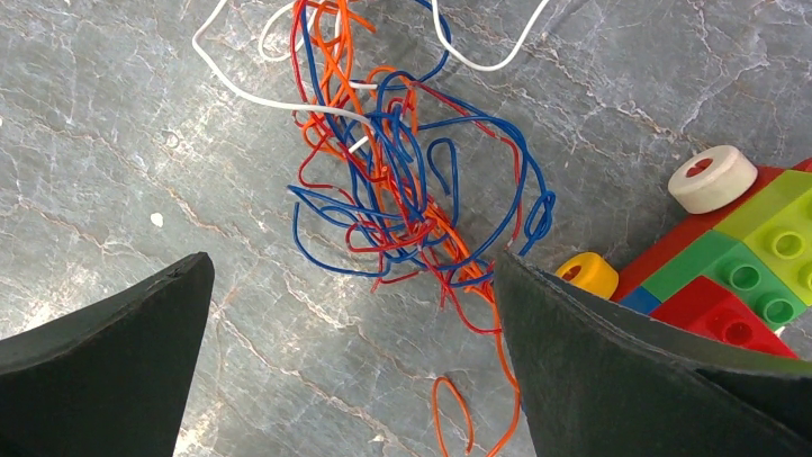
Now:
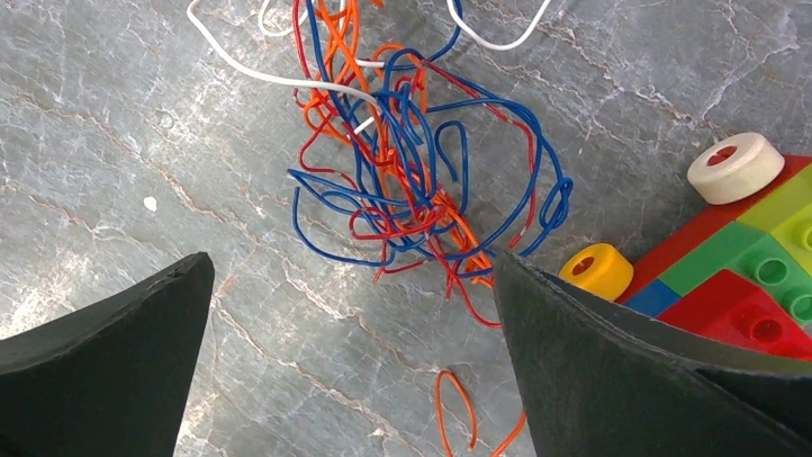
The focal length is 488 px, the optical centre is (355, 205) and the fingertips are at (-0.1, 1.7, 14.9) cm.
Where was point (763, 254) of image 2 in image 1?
[736, 261]
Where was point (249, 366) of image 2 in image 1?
[252, 375]
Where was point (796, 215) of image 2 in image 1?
[766, 223]
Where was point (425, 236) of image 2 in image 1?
[418, 248]
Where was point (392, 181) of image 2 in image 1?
[387, 196]
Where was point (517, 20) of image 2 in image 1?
[503, 42]
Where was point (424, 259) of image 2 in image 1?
[419, 269]
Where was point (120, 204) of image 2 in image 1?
[128, 220]
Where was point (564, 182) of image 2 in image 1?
[547, 195]
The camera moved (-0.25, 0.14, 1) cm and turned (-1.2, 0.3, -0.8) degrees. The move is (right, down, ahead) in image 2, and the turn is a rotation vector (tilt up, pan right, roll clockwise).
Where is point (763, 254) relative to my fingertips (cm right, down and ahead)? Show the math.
In image 1: (736, 261)
Lens distortion: small
With the camera's turn undone = (736, 261) rotated by (1.2, -0.3, 0.8) degrees = (730, 256)
Disparity in x = 730 − 763 = -33 px
Pixels from centre = 730 − 355 = 375 px
Depth = (focal length × move right − pixels from centre × move ahead) ÷ disparity = (488 × (-0.25) − 375 × 1) ÷ (-33) = (-122 − 375) ÷ (-33) = -497 ÷ (-33) = 15.1 cm
Right of the camera ≈ 12.8 cm
Down from the camera ≈ 1.5 cm
Offset = (right, down, depth) − fingertips = (12.8, 1.5, 15.1) − (-0.1, 1.7, 14.9) = (12.9, -0.2, 0.2) cm
If I closed now, would that point be between the fingertips? no
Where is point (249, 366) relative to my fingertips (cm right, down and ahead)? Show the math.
In image 1: (252, 375)
Lens distortion: small
With the camera's turn undone = (252, 375) rotated by (1.2, -0.3, 0.8) degrees = (248, 362)
Disparity in y = 362 − 366 = -4 px, too small to triangulate
Estimated depth ≈ 24.4 cm
Right of the camera = (x − centre x) × depth ÷ focal length = (249 − 355) × 24.4 ÷ 488 = -5.3 cm
Down from the camera = (y − centre y) × depth ÷ focal length = (366 − 205) × 24.4 ÷ 488 = 8.0 cm
Offset = (right, down, depth) − fingertips = (-5.3, 8.0, 24.4) − (-0.1, 1.7, 14.9) = (-5.2, 6.3, 9.5) cm
If I closed now, would that point be between the fingertips? no
